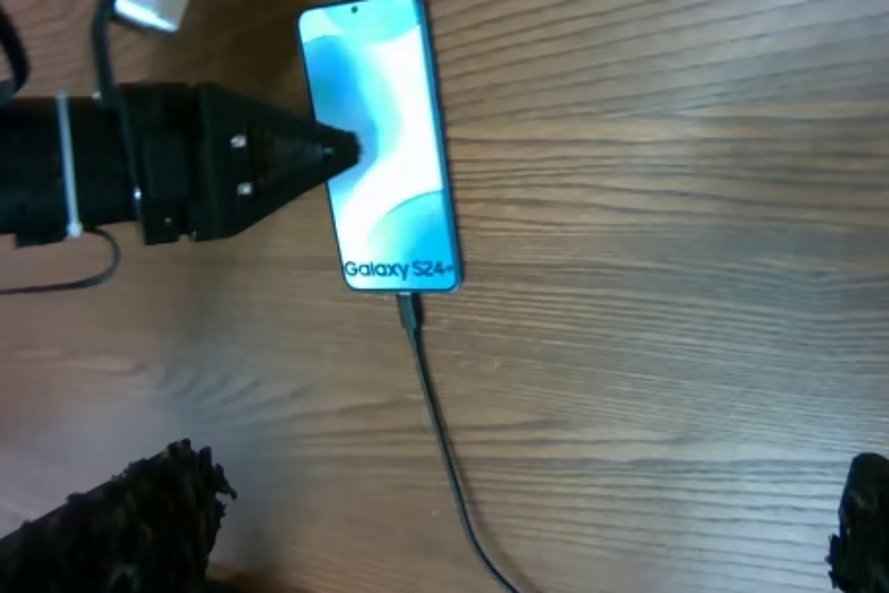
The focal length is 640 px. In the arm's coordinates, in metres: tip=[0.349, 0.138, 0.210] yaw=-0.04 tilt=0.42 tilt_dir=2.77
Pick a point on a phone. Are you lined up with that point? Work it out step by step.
Phone: pixel (366, 38)
Where the gripper would land: (728, 200)
Error right in the image ≈ -0.186 m
Error up in the image ≈ 0.071 m
Image right, in the arm's axes = (cos(yaw), sin(yaw)) = (cos(-0.04), sin(-0.04)) = (0.999, -0.040)
Image up, in the arm's axes = (-sin(yaw), cos(yaw)) = (0.040, 0.999)
Move = error right × image right + error up × image up = -0.186 × (0.999, -0.040) + 0.071 × (0.040, 0.999) = (-0.183, 0.078) m
New position = tip + move = (0.349, 0.138) + (-0.183, 0.078) = (0.166, 0.216) m
Distance to move = √((-0.183)² + 0.078²) = 0.199 m
Lined up (within 0.02 m)? 0.199 ≥ 0.02, so no
